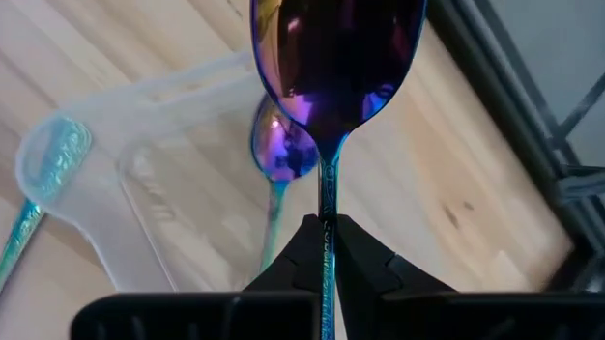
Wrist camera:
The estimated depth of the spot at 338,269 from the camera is 94 mm.
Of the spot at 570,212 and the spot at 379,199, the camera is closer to the spot at 379,199.
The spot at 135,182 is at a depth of 179 mm.
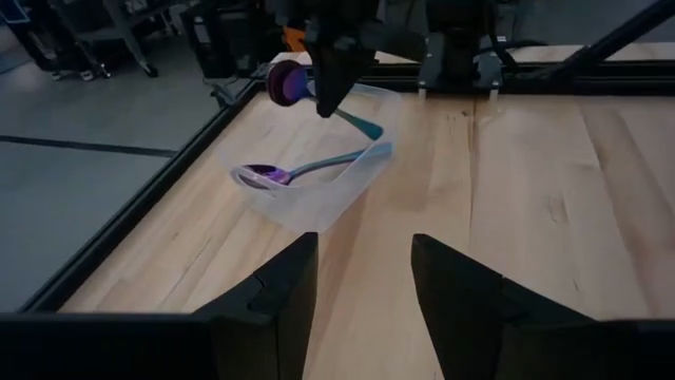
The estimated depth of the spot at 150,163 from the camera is 2016 mm.
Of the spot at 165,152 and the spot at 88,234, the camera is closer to the spot at 88,234.
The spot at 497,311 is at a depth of 61 mm.
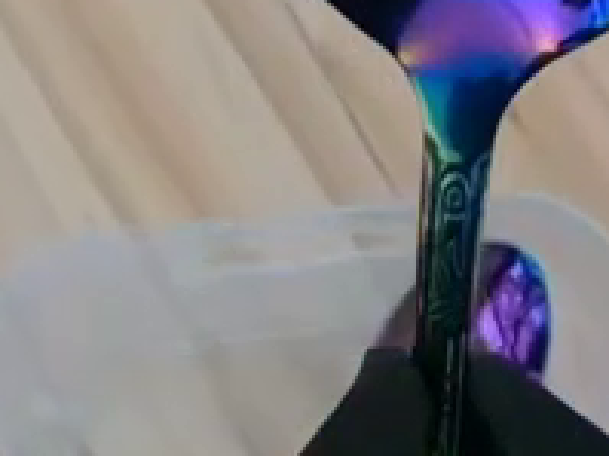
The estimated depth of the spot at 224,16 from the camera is 305 mm.
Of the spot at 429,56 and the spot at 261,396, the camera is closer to the spot at 429,56.
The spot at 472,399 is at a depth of 93 mm.
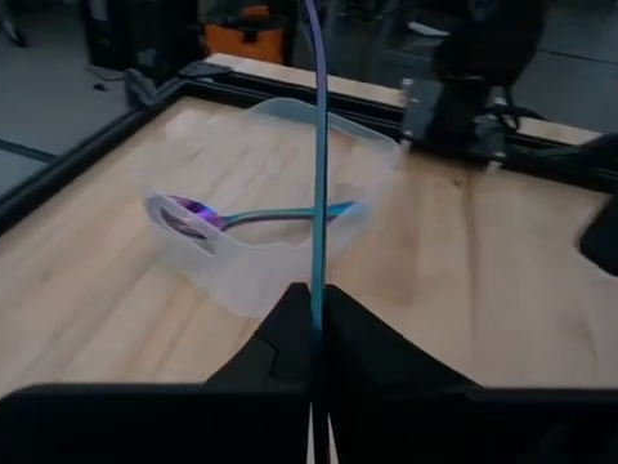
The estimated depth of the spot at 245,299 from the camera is 318 mm.
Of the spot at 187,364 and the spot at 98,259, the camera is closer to the spot at 187,364.
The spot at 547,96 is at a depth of 2822 mm.
